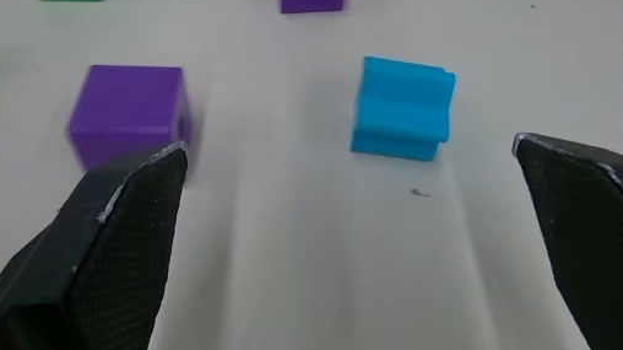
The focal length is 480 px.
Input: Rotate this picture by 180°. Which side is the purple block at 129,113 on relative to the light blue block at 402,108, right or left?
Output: right
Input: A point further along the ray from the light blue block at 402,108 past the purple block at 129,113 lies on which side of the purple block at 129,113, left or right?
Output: left
